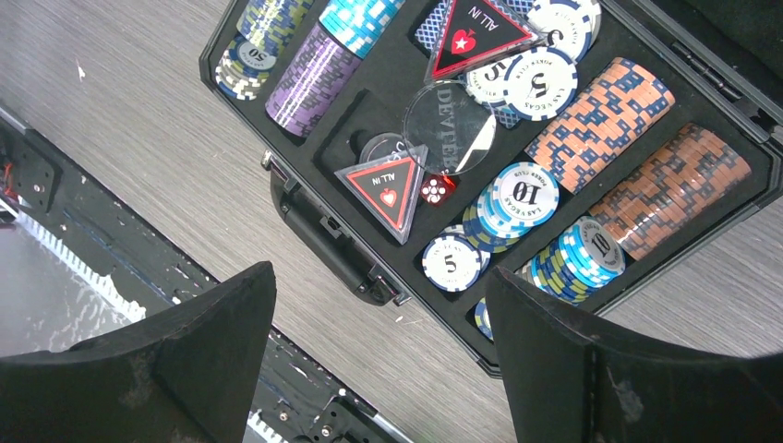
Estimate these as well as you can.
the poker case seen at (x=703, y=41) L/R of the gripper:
right
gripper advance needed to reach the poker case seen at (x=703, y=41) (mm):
117
